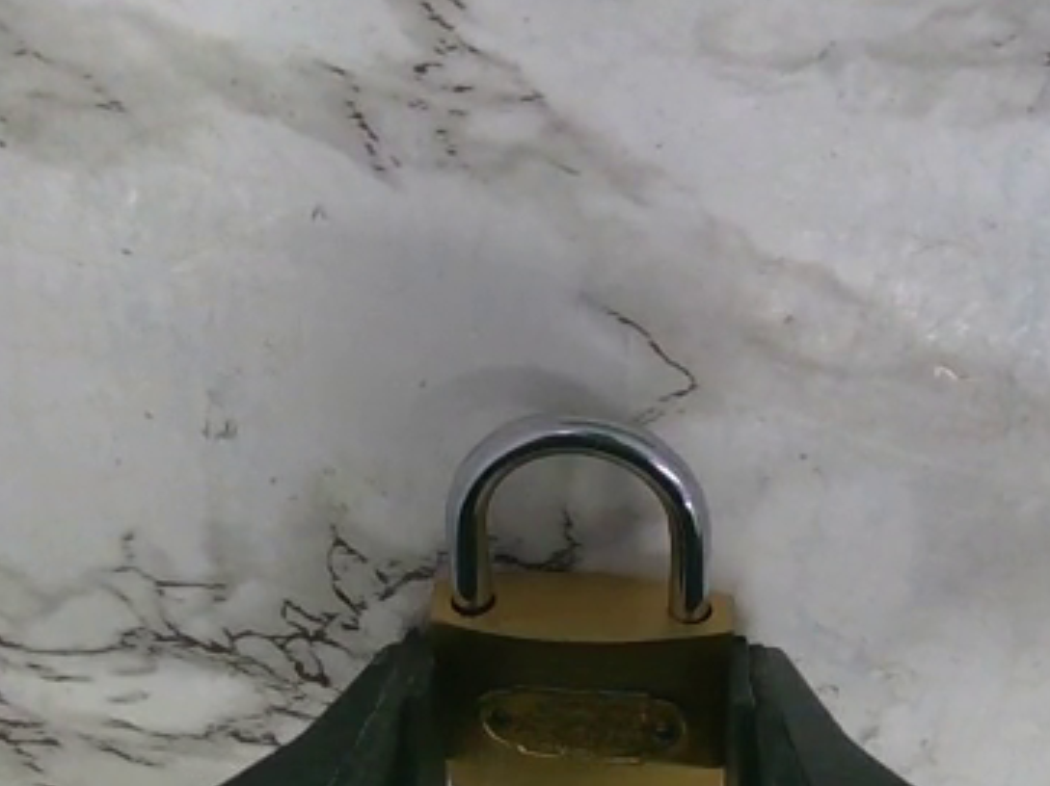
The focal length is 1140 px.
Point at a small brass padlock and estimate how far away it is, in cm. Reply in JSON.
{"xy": [577, 732], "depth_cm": 14.1}
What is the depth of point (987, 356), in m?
0.14
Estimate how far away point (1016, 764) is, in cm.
17.5
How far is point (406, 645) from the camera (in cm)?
14.0
